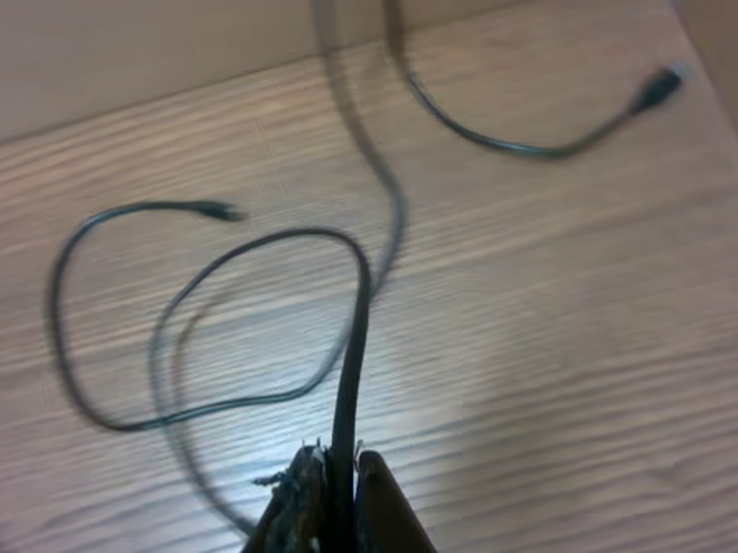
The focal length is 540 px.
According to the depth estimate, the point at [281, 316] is 32.9 centimetres from the camera.
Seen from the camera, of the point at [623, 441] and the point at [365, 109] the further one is the point at [365, 109].
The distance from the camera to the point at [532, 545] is 28.9 centimetres.
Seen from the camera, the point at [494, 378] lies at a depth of 31.3 centimetres.
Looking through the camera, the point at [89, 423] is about 31.8 centimetres away.
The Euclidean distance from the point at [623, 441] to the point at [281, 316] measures 20.8 centimetres.
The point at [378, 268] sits 33.4 centimetres from the camera.
